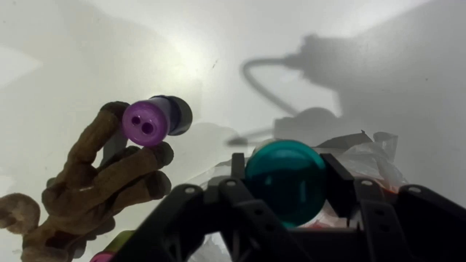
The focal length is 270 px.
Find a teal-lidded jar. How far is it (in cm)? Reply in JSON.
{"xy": [285, 166], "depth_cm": 15.1}
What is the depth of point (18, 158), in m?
0.345
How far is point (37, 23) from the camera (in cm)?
29.9
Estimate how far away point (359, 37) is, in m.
0.280
